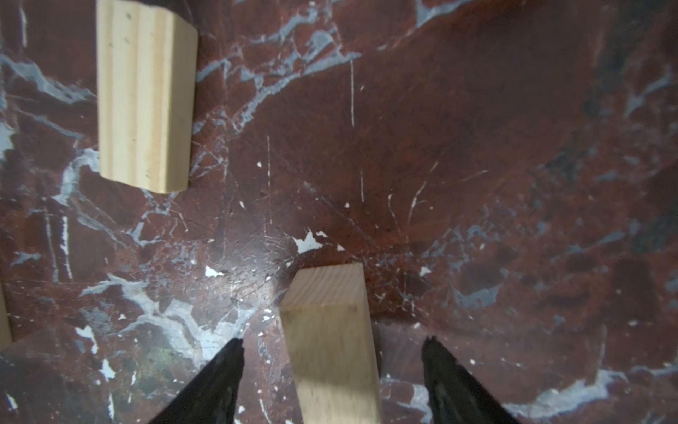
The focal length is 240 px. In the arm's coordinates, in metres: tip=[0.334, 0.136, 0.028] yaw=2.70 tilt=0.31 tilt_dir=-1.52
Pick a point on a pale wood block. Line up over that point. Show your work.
Pale wood block: pixel (323, 306)
Going straight down, the gripper lands at: (327, 350)
Offset right in the picture ≈ 0.001 m
Offset up in the picture ≈ 0.025 m
Picture right, in the arm's axes = (cos(yaw), sin(yaw)) = (cos(2.70), sin(2.70)) = (-0.904, 0.427)
Picture up, in the arm's axes = (-sin(yaw), cos(yaw)) = (-0.427, -0.904)
Move = offset right × picture right + offset up × picture up = 0.001 × (-0.904, 0.427) + 0.025 × (-0.427, -0.904) = (-0.012, -0.022) m
Target = tip + move = (0.334, 0.136) + (-0.012, -0.022) = (0.322, 0.114) m
Length of the move = √((-0.012)² + (-0.022)²) = 0.025 m
Already lined up (within 0.02 m)? 0.025 ≥ 0.02, so no
